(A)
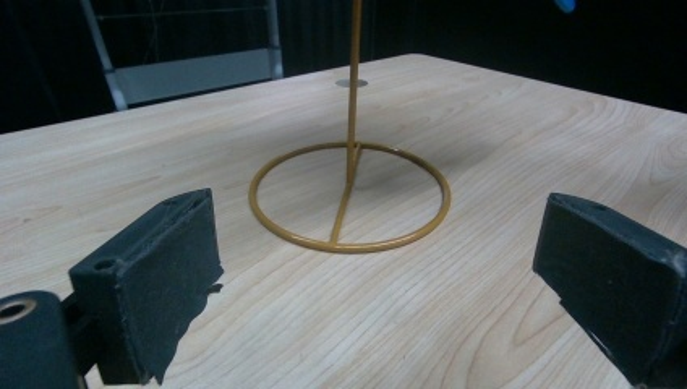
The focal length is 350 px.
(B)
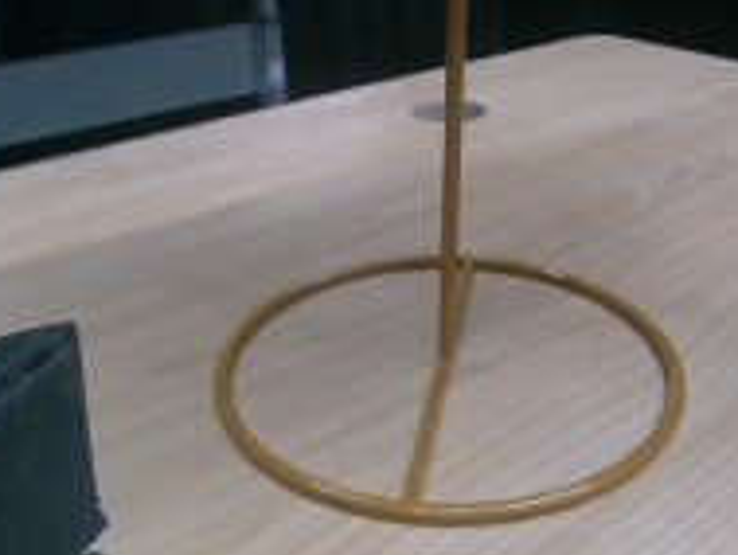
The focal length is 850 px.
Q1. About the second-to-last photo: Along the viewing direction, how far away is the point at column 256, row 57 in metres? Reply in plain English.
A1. The point at column 256, row 57 sits about 1.828 m away.

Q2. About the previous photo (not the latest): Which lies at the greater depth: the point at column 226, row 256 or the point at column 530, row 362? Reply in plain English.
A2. The point at column 226, row 256 is the farther one.

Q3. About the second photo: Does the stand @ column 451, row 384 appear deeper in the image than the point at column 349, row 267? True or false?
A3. false

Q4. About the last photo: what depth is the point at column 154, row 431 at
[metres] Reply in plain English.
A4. About 0.273 m.

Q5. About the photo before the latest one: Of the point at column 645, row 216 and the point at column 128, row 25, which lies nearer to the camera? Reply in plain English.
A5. I'd say the point at column 645, row 216.

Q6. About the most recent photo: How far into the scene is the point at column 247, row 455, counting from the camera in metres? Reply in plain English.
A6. I'd estimate 0.257 m.

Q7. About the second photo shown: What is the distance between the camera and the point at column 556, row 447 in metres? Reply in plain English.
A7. It's 0.254 m away.

